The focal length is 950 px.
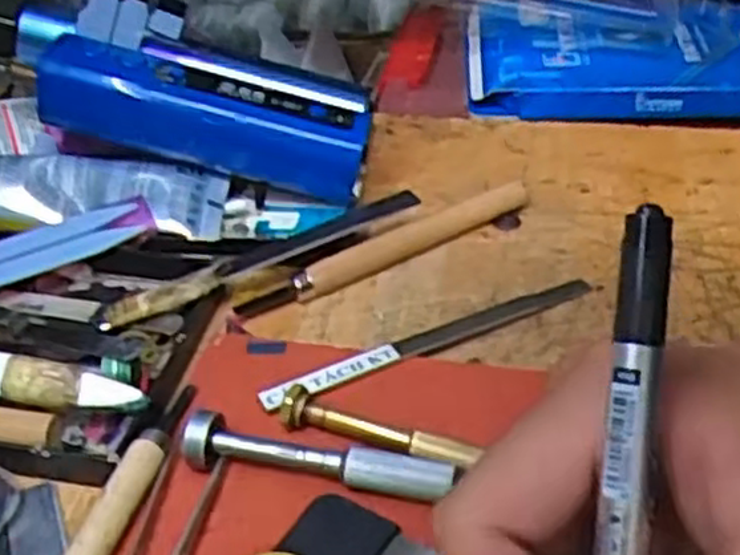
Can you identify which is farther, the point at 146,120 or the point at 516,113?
the point at 516,113

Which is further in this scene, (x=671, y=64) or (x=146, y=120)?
(x=671, y=64)

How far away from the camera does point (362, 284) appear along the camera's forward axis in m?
0.36

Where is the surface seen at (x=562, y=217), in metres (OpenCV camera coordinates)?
(0.078, -0.025, 0.384)

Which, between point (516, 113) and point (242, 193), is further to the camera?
point (516, 113)

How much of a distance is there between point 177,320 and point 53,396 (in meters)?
0.06

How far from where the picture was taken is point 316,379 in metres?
0.31

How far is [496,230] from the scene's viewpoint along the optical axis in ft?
1.24

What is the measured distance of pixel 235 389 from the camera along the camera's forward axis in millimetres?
309

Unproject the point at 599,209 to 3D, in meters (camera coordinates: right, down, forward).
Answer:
(0.094, -0.028, 0.388)

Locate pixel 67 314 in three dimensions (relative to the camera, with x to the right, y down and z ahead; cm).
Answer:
(-10.8, 1.3, 34.0)

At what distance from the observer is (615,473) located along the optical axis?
0.610ft

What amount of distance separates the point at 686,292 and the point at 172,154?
0.678ft

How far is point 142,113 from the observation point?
373 mm

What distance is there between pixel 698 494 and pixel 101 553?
157mm

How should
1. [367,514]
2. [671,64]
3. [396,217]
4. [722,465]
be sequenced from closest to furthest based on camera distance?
[722,465]
[367,514]
[396,217]
[671,64]

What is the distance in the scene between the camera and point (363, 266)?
35.9cm

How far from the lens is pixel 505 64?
1.602 ft

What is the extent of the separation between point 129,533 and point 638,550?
0.480 ft

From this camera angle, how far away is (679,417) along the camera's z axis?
0.19 metres

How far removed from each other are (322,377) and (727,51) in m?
0.30

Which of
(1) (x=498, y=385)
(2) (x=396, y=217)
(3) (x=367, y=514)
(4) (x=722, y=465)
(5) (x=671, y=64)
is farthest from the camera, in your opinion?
(5) (x=671, y=64)

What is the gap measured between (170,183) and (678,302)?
0.20 m
